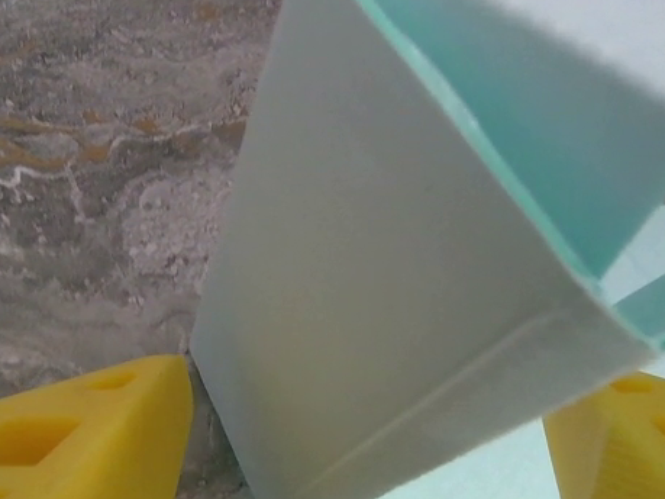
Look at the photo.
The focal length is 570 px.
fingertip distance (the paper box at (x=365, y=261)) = 45 millimeters.
